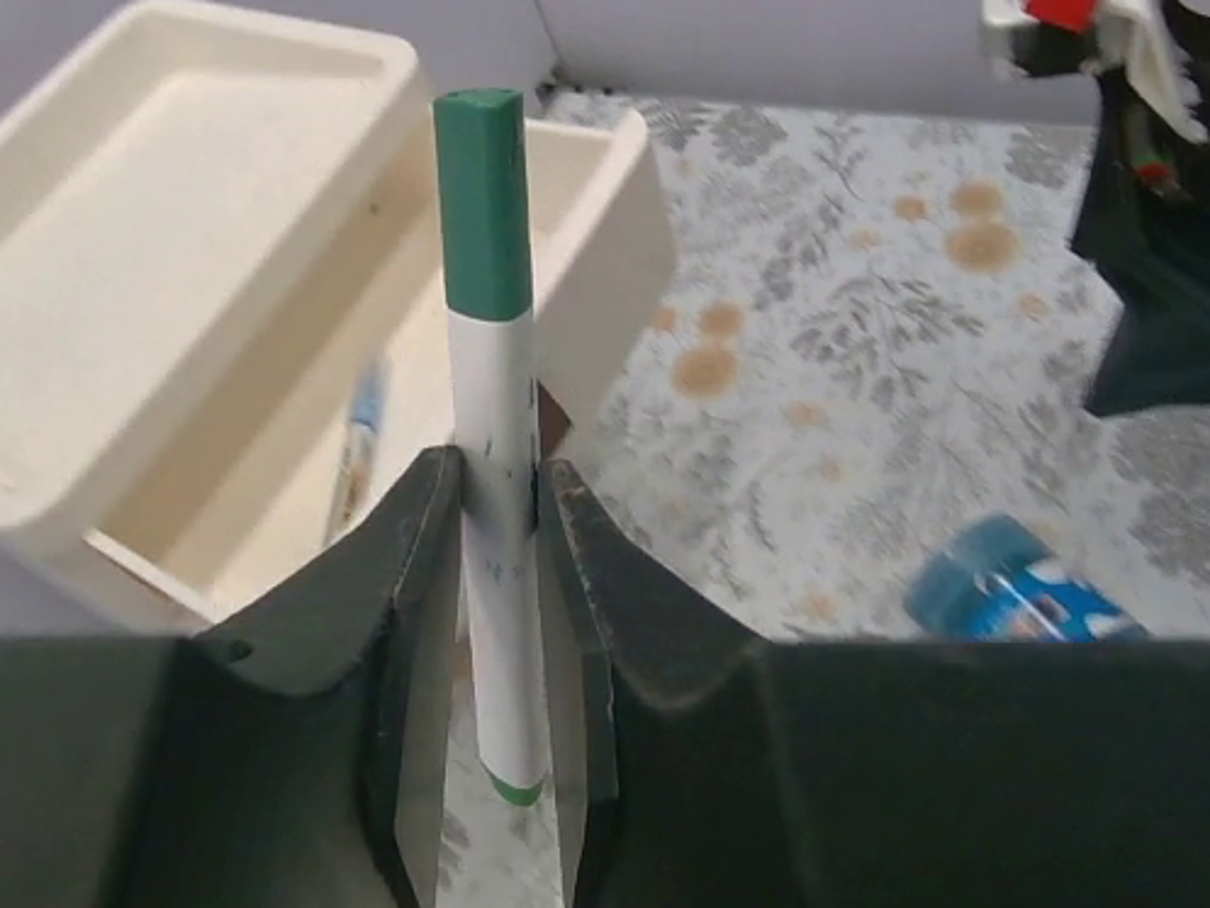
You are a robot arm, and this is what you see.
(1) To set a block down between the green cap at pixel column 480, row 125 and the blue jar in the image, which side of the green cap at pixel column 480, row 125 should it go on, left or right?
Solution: right
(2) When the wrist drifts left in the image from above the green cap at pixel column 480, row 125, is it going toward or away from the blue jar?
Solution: away from
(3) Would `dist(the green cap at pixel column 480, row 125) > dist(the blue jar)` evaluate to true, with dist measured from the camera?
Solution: no
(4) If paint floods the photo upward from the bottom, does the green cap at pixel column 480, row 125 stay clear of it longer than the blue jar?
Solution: yes
